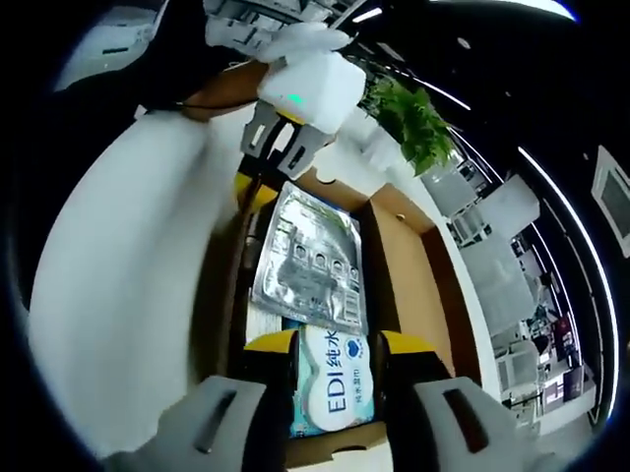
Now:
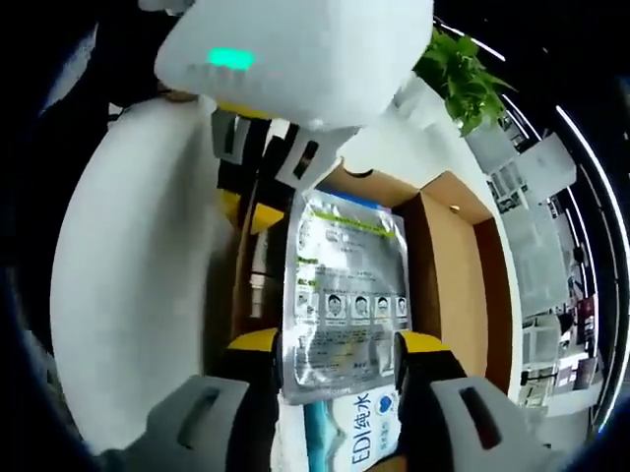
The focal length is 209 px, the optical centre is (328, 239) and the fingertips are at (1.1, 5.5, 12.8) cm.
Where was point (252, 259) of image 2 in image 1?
[249, 227]
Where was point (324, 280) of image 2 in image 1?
[295, 235]
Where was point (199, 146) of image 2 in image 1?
[208, 152]
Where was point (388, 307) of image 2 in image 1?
[342, 269]
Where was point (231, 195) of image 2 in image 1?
[246, 177]
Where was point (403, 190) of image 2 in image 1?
[357, 197]
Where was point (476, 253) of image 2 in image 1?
[425, 257]
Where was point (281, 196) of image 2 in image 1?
[277, 182]
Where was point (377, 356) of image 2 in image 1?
[333, 303]
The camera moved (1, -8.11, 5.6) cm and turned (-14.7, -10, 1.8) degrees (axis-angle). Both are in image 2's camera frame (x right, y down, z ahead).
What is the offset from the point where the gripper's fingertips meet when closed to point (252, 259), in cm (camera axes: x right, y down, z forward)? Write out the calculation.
Match in image 1: (249, 227)
Lens distortion: small
Without the rotation = (249, 227) rotated by (14.7, 10, -1.8) degrees = (285, 175)
Disparity in y = 175 - 259 = -84 px
Pixels from centre = 175 - 239 = -64 px
Depth = (focal length · move down - pixels from centre · move ahead) / disparity = (209 · (-8.11) - (-64) · 5.6) / (-84) = (-1694.99 - (-358.4)) / (-84) = -1336.59 / (-84) = 15.9 cm
Right of the camera ≈ -6.1 cm
Down from the camera ≈ 1.5 cm
Offset = (right, down, depth) - fingertips = (-6.1, 1.5, 15.9) - (1.1, 5.5, 12.8) = (-7.2, -4.0, 3.1) cm
Between the fingers? no
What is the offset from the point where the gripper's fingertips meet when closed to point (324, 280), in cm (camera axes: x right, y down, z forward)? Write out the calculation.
Match in image 1: (295, 235)
Lens distortion: small
Without the rotation = (295, 235) rotated by (14.7, 10, -1.8) degrees = (330, 181)
Disparity in y = 181 - 280 = -99 px
Pixels from centre = 181 - 239 = -58 px
Depth = (focal length · move down - pixels from centre · move ahead) / disparity = (209 · (-8.11) - (-58) · 5.6) / (-99) = (-1694.99 - (-324.8)) / (-99) = -1370.19 / (-99) = 13.8 cm
Right of the camera = (x - centre x) · depth / focal length = (324 - 328) · 13.8 / 209 = -0.3 cm
Down from the camera = (y - centre y) · depth / focal length = (280 - 239) · 13.8 / 209 = 2.7 cm
Offset = (right, down, depth) - fingertips = (-0.3, 2.7, 13.8) - (1.1, 5.5, 12.8) = (-1.4, -2.8, 1.0) cm
Between the fingers? no
